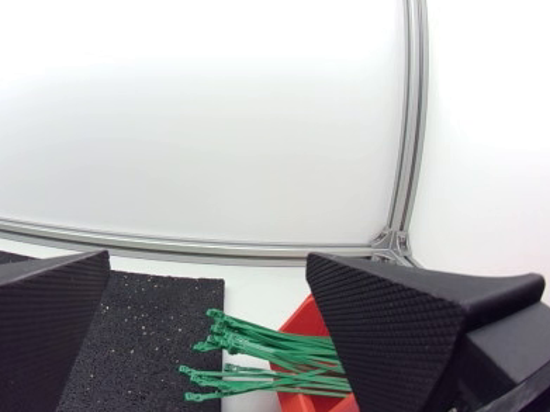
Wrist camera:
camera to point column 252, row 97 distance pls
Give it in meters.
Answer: 0.579
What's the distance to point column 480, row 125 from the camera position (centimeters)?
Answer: 42.9
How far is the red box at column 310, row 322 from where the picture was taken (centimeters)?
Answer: 33.5
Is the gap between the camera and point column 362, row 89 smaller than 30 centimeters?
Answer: no
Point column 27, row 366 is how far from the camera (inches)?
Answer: 1.9
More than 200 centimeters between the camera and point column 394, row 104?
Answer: no
